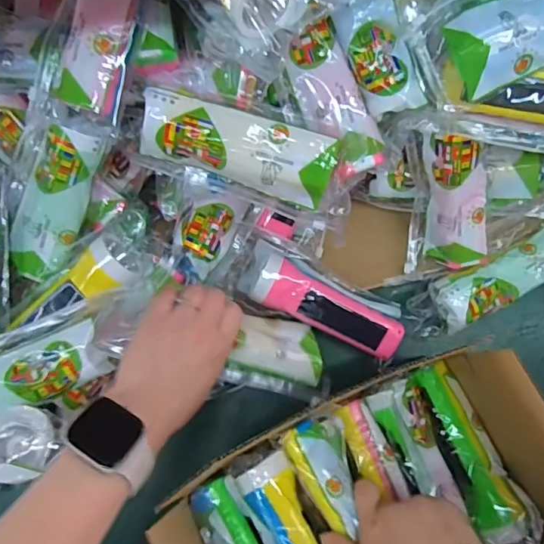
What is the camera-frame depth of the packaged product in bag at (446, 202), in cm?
48.8
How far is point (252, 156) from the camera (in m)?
0.389
